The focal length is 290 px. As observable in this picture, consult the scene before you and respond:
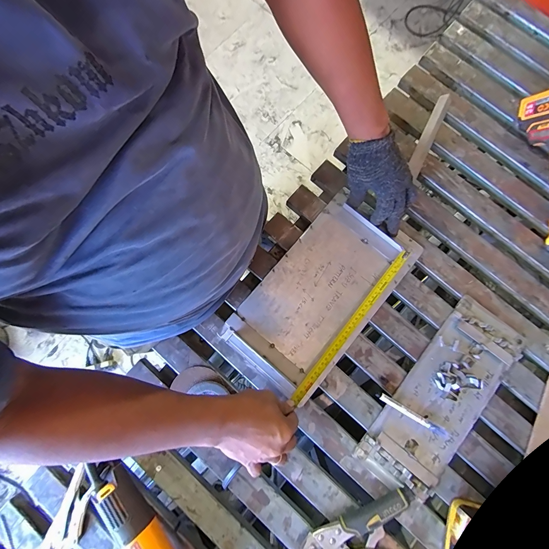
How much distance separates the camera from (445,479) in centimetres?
48.6

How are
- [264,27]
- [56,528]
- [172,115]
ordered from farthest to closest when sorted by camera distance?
1. [264,27]
2. [56,528]
3. [172,115]

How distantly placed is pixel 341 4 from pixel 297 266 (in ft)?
1.222

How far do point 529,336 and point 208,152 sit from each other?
0.625 metres

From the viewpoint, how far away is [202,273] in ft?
1.046

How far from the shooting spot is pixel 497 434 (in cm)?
51.1

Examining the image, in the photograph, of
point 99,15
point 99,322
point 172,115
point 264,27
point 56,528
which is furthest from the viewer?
point 264,27

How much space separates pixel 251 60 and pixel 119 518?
78.63 inches

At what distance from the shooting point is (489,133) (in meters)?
0.596

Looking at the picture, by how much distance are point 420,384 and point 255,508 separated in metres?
0.354

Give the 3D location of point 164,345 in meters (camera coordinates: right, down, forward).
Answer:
(-0.201, 0.130, 0.527)

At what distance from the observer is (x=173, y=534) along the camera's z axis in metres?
0.475

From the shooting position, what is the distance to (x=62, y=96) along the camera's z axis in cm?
17.6

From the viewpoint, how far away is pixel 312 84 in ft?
5.266

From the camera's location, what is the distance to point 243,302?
21.26 inches

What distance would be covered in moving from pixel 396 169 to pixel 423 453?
1.582ft

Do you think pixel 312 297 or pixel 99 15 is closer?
pixel 99 15

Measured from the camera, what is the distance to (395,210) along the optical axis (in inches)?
20.16

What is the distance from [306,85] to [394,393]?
168.9 cm

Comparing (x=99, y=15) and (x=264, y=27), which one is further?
(x=264, y=27)

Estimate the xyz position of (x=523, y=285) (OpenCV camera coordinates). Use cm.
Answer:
(47.4, 2.2, 54.5)

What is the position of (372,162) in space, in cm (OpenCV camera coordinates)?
(15.8, -18.2, 46.6)

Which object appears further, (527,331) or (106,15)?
(527,331)
